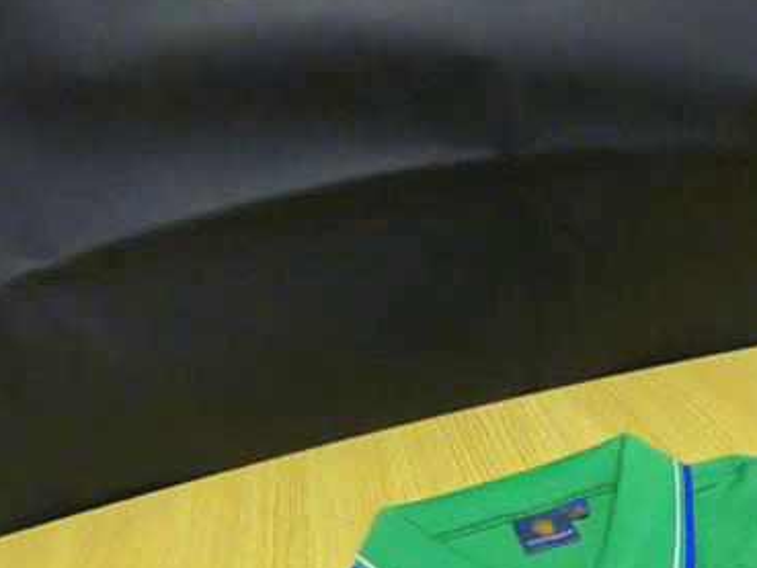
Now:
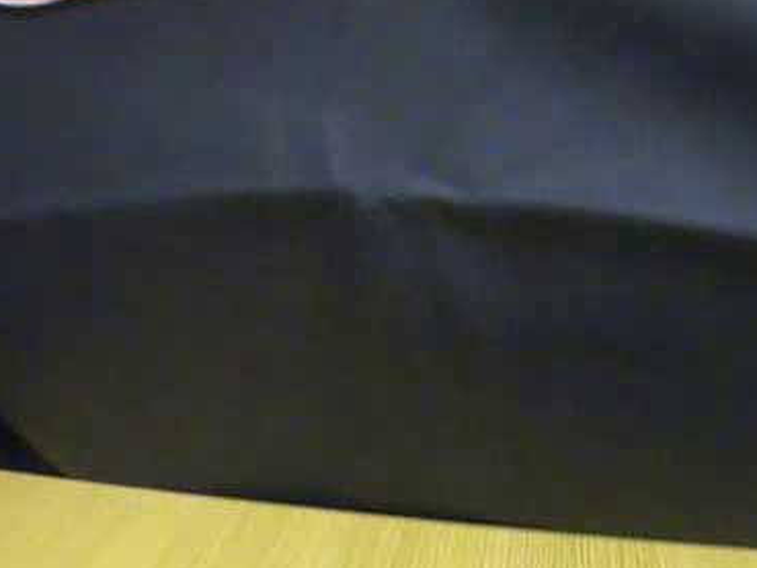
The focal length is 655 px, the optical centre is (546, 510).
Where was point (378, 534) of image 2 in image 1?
[105, 518]
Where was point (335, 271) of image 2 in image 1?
out of view
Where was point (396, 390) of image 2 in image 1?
[68, 408]
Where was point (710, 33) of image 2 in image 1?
[162, 80]
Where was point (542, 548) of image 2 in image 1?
[217, 486]
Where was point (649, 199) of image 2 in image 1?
[160, 211]
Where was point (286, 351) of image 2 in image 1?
out of view
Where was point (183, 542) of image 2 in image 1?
out of view
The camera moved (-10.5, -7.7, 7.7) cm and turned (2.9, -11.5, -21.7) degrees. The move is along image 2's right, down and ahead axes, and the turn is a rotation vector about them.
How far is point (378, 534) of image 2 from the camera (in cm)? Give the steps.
Match in image 1: (105, 518)
Lens distortion: too large to triangulate
Depth by eye: about 30.9 cm
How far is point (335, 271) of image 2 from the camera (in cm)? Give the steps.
Match in image 1: out of view, so can't triangulate
Depth by eye: about 23.8 cm
